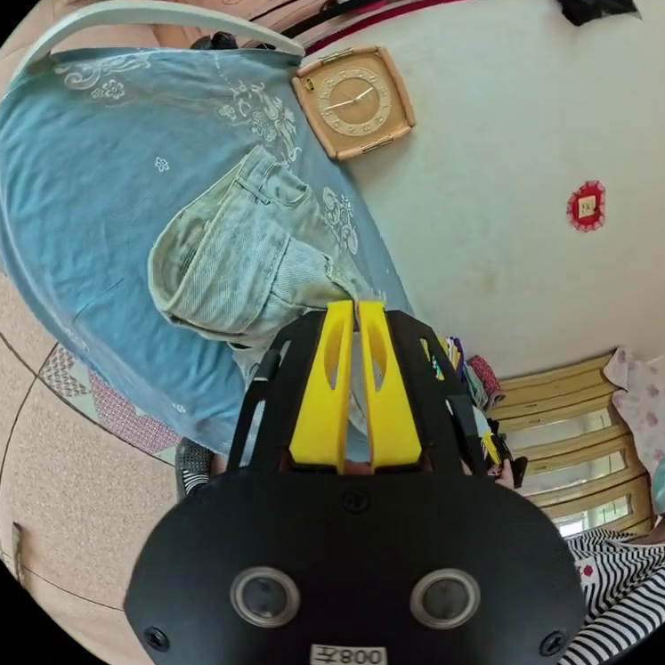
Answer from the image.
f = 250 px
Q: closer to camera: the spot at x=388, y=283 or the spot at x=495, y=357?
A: spot at x=388, y=283
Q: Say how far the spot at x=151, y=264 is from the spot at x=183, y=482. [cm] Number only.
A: 59.0
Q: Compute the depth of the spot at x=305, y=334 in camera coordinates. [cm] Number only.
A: 10.2
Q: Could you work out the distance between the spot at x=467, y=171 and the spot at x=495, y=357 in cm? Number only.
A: 114.6
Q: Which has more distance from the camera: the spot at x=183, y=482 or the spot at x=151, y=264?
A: spot at x=183, y=482
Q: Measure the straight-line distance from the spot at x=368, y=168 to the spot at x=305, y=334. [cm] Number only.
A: 84.9
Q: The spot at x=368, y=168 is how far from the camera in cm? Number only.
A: 73.1
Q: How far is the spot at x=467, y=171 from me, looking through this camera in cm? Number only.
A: 64.9
